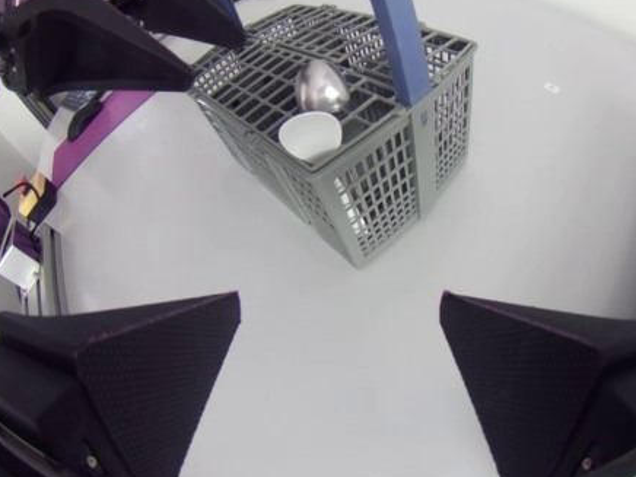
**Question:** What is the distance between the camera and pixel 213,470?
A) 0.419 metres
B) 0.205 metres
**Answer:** B

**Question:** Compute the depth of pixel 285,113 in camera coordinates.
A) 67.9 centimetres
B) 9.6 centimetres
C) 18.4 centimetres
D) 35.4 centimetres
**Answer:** C

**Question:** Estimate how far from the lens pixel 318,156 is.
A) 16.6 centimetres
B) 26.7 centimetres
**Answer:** A

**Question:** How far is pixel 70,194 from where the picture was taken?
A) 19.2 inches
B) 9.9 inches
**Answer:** A

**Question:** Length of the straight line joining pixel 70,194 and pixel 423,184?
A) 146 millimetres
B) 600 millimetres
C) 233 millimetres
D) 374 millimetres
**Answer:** B

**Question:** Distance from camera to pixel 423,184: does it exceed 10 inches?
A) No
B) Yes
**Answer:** A

